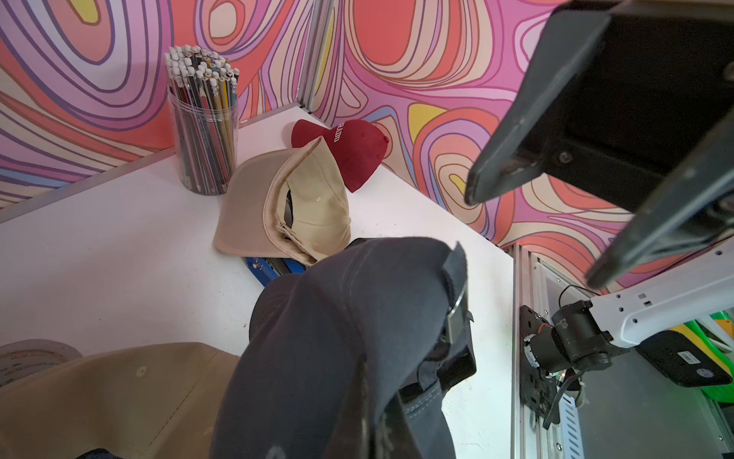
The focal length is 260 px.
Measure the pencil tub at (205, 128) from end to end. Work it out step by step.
Actual span: about 16.4 cm
Edges: (200, 88), (216, 194)
Span in pixels = sqrt((216 - 200)^2 + (194 - 88)^2) = 107 px
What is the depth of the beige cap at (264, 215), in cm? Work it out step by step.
Actual span: about 22.3 cm
Edges: (216, 230), (345, 192)
Span in pixels = sqrt((345 - 216)^2 + (230 - 192)^2) = 134 px
Distance from the camera = focal length * actual span / span in pixels = 260 * 22.3 / 134 = 43.3 cm
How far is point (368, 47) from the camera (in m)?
0.634
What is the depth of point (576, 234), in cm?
63.9
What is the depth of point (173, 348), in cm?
26.0
